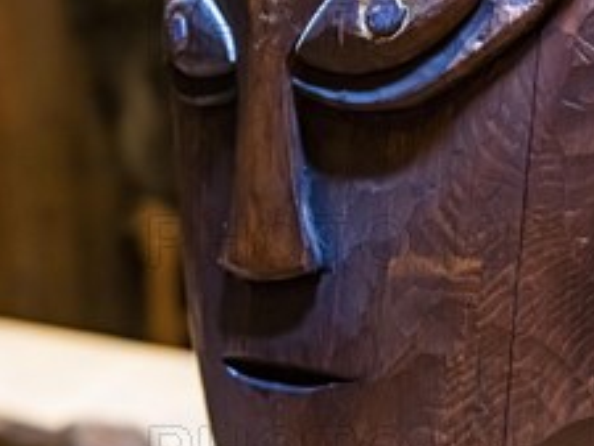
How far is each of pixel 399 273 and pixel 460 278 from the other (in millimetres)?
30

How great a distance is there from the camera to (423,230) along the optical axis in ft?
1.91

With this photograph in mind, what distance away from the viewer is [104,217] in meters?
3.37

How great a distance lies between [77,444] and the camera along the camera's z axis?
1.48 m

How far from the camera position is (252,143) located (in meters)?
0.61

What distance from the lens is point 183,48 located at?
2.15 feet

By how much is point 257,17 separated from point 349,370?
0.60ft

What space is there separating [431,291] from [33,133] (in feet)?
8.90

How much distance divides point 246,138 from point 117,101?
2743 millimetres

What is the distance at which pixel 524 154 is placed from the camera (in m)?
0.57

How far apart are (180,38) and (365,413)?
8.7 inches

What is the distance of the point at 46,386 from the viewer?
1.84 metres

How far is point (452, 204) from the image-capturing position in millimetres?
577

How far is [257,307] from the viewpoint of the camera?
638 mm

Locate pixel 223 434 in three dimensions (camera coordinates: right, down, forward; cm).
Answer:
(-4, 11, 68)

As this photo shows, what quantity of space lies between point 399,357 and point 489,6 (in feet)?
0.57

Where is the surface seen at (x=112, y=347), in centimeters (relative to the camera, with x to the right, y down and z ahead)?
(-31, 21, 216)

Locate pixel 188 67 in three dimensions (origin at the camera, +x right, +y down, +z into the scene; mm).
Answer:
(-57, -83, 653)
